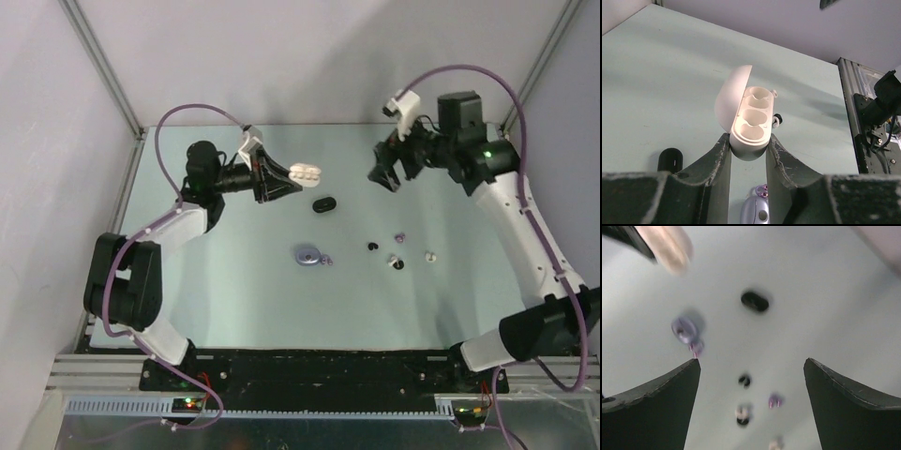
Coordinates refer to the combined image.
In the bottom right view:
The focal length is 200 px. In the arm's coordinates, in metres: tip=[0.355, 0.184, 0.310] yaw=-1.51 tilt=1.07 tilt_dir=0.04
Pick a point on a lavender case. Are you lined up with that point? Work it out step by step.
Lavender case: at (684, 326)
Spot straight below the gripper: (748, 371)
Offset right in the image ~ -0.136 m
Offset up in the image ~ 0.096 m
Image right, in the arm's axes = (cos(yaw), sin(yaw)) = (cos(-1.51), sin(-1.51)) = (0.061, -0.998)
Image up, in the arm's axes = (-sin(yaw), cos(yaw)) = (0.998, 0.061)
Move = offset right * image right + offset up * image up = -0.136 * (0.061, -0.998) + 0.096 * (0.998, 0.061) = (0.088, 0.142) m
Goal = tip + move = (0.355, 0.184) + (0.088, 0.142) = (0.443, 0.326) m
Length of the move = sqrt(0.088**2 + 0.142**2) = 0.167 m
Lined up (within 0.02 m)? 0.167 >= 0.02, so no
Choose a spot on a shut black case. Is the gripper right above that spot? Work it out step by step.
Shut black case: at (755, 301)
Spot straight below the gripper: (748, 371)
Offset right in the image ~ 0.014 m
Offset up in the image ~ 0.151 m
Image right, in the arm's axes = (cos(yaw), sin(yaw)) = (cos(-1.51), sin(-1.51)) = (0.061, -0.998)
Image up, in the arm's axes = (-sin(yaw), cos(yaw)) = (0.998, 0.061)
Move = offset right * image right + offset up * image up = 0.014 * (0.061, -0.998) + 0.151 * (0.998, 0.061) = (0.152, -0.005) m
Goal = tip + move = (0.355, 0.184) + (0.152, -0.005) = (0.507, 0.179) m
Length of the move = sqrt(0.152**2 + (-0.005)**2) = 0.152 m
Lined up (within 0.02 m)? 0.152 >= 0.02, so no
